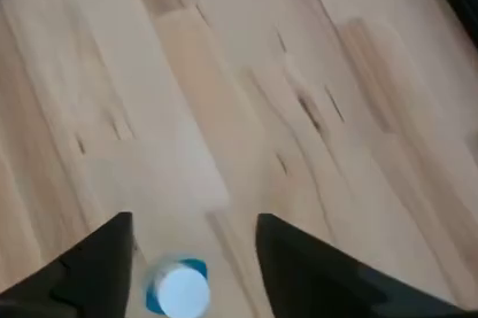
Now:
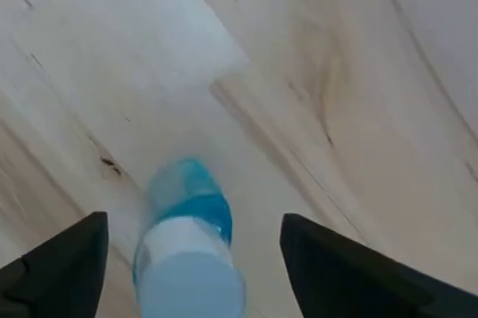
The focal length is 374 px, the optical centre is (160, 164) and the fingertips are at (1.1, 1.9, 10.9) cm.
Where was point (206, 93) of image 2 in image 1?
[202, 218]
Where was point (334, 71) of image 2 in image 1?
[283, 213]
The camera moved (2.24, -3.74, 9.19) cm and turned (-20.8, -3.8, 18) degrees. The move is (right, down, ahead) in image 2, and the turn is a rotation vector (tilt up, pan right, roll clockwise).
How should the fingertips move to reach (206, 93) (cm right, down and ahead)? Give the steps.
In image 1: (202, 218)
Lens distortion: small
Without the rotation = (202, 218) rotated by (20.8, 3.8, -18) degrees = (222, 62)
Parallax in y = 62 - 93 = -31 px
Pixels from centre = 62 - 164 = -102 px
Depth = (focal length * move down - pixels from centre * move ahead) / parallax = (374 * (-3.74) - (-102) * 9.19) / (-31) = (-1398.76 - (-937.38)) / (-31) = -461.38 / (-31) = 14.9 cm
Right of the camera = (x - centre x) * depth / focal length = (206 - 160) * 14.9 / 374 = 1.8 cm
Down from the camera = (y - centre y) * depth / focal length = (93 - 164) * 14.9 / 374 = -2.8 cm
From the fingertips = (right, down, depth) - fingertips = (1.8, -2.8, 14.9) - (1.1, 1.9, 10.9) = (0.7, -4.7, 4.0) cm
Would closing now pinch that exact spot? no
